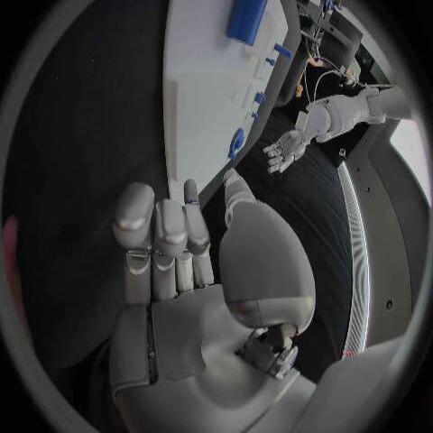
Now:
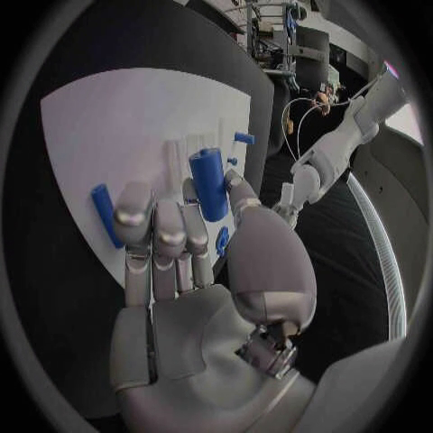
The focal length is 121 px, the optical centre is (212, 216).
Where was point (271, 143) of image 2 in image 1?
[280, 96]
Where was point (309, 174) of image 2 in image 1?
[323, 113]
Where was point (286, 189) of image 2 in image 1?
[302, 117]
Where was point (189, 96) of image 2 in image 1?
out of view
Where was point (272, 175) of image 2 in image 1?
[270, 128]
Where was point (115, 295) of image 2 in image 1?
[150, 97]
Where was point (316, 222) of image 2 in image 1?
[303, 185]
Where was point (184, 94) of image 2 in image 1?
out of view
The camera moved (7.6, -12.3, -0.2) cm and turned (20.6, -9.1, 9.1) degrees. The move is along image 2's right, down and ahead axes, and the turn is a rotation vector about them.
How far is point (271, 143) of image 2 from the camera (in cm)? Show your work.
Same point in image 1: (280, 96)
Lens distortion: too large to triangulate
Depth ≈ 112.1 cm
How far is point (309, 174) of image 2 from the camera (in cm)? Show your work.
Same point in image 1: (323, 113)
Lens distortion: too large to triangulate
Depth ≈ 25.0 cm
